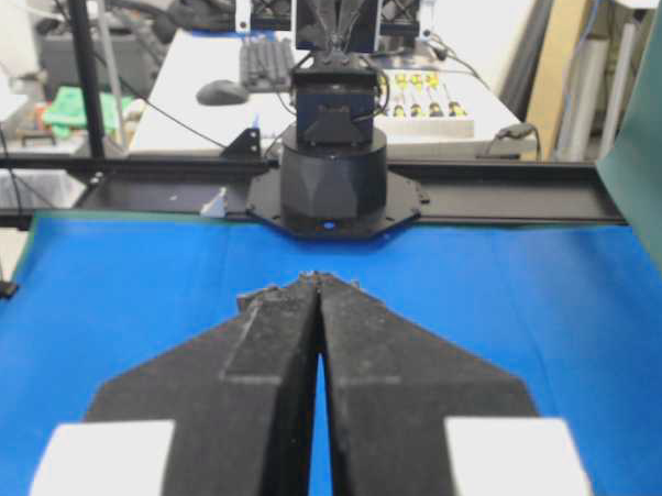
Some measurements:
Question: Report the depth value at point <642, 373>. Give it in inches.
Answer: Estimated at 23.6 inches.

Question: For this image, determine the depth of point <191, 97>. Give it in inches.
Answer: Looks like 52.8 inches.

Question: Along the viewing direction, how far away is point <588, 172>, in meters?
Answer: About 0.954 meters.

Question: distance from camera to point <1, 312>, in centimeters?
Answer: I'd say 64.8 centimeters.

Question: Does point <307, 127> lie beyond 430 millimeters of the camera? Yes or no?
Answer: yes

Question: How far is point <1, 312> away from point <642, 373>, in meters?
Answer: Roughly 0.566 meters.

